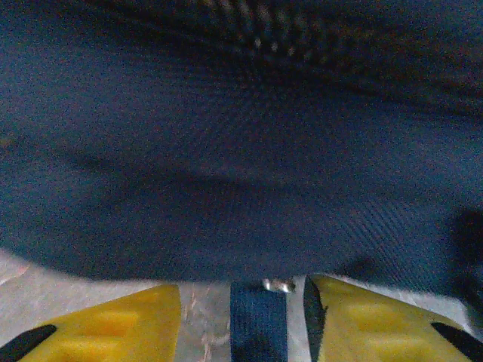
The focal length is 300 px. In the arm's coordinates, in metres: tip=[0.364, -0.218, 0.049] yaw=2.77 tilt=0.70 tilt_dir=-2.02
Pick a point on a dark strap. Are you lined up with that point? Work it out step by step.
Dark strap: pixel (257, 309)
Where the gripper would land, going straight down: (237, 282)
Gap right in the picture ≈ 0.008 m
Gap up in the picture ≈ -0.011 m
Picture right, in the arm's axes = (cos(yaw), sin(yaw)) = (cos(2.77), sin(2.77)) = (-0.932, 0.363)
Picture up, in the arm's axes = (-sin(yaw), cos(yaw)) = (-0.363, -0.932)
Move = gap right × picture right + gap up × picture up = 0.008 × (-0.932, 0.363) + (-0.011) × (-0.363, -0.932) = (-0.003, 0.013) m
Goal = tip + move = (0.364, -0.218) + (-0.003, 0.013) = (0.361, -0.205) m
Length of the move = √((-0.003)² + 0.013²) = 0.013 m
Lined up (within 0.02 m)? 0.013 < 0.02, so yes
